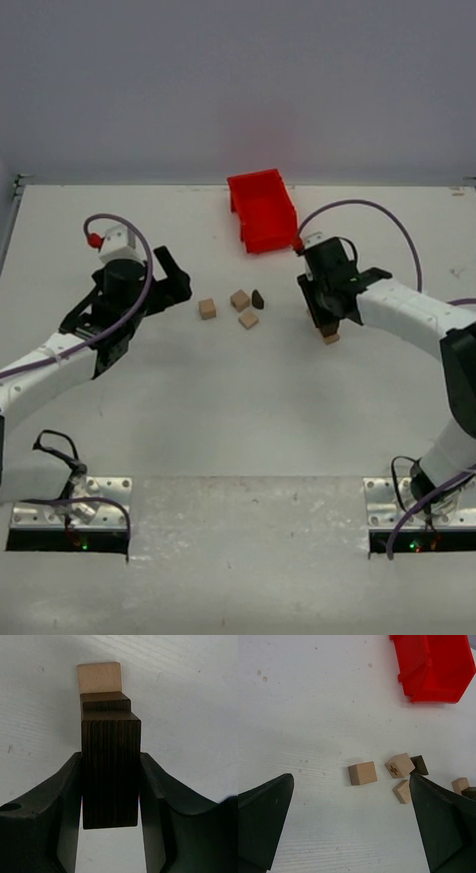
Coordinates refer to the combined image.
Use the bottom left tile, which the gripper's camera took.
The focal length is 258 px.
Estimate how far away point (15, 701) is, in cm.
18.4
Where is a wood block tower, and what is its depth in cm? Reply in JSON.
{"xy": [100, 679], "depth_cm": 17.6}
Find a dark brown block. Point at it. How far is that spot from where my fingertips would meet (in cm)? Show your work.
Where the fingertips would meet: at (112, 752), depth ≈ 14.9 cm
Dark brown block: at (109, 776), depth ≈ 13.0 cm
Ahead = object depth - fingertip depth = 13.0 - 14.9 = -1.9 cm
Right of the fingertips ≈ -0.1 cm
Down from the fingertips ≈ 1.0 cm
Straight-line distance = √(ahead² + right² + down²) = √((-1.9)² + (-0.1)² + 1.0²) = 2.1 cm
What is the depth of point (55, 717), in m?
0.192
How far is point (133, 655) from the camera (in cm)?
19.0
